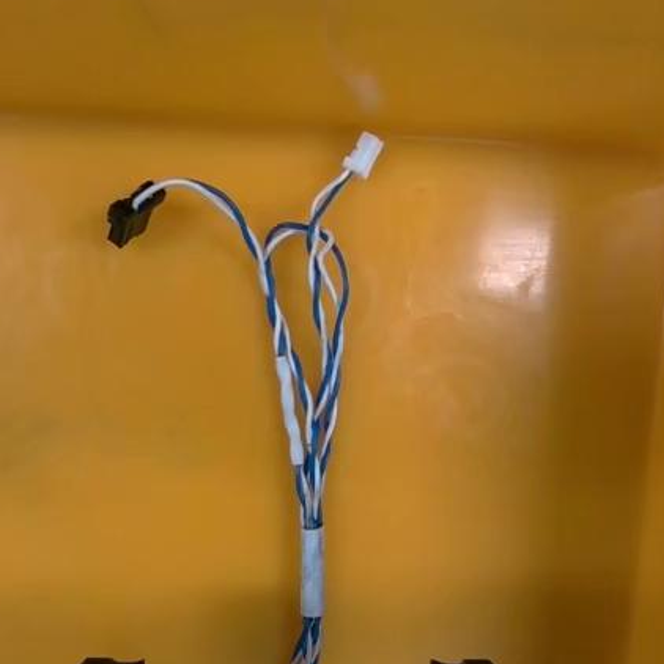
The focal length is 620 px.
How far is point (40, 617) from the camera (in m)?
0.133
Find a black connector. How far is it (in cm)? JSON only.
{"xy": [121, 217], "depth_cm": 11.5}
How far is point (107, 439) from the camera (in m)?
0.131
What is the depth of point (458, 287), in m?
0.134
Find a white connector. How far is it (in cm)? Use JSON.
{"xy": [368, 148], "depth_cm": 12.3}
